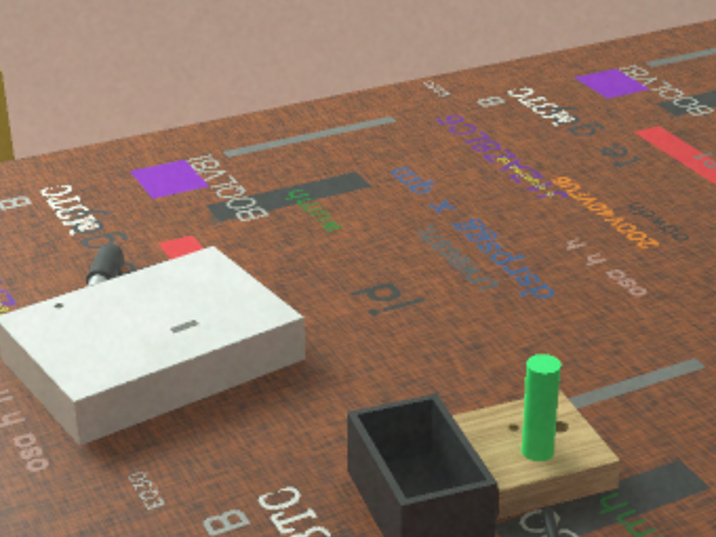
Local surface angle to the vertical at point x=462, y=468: 0 deg
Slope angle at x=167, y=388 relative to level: 90 deg
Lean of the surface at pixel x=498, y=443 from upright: 89 deg
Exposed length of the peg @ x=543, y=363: 52mm
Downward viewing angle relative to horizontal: 30 deg
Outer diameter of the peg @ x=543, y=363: 16mm
